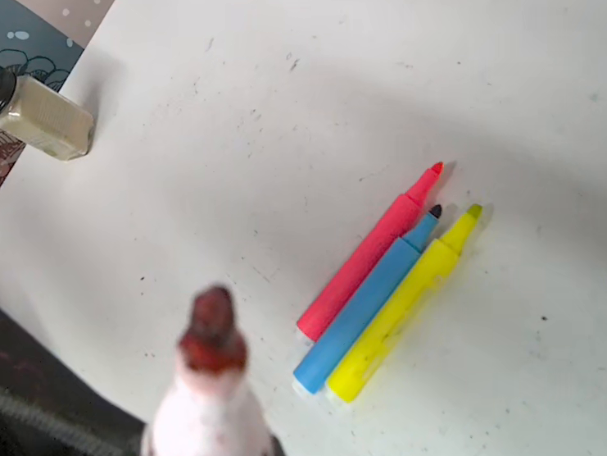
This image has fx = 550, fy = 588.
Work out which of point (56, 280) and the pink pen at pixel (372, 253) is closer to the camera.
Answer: the pink pen at pixel (372, 253)
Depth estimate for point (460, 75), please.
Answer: approximately 343 millimetres
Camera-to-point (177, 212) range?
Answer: approximately 424 millimetres
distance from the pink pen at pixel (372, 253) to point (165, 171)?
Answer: approximately 200 millimetres
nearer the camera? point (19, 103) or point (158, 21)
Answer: point (19, 103)
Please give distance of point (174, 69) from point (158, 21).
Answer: approximately 68 millimetres
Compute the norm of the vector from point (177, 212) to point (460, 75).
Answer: approximately 220 millimetres
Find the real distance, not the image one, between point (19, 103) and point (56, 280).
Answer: approximately 151 millimetres
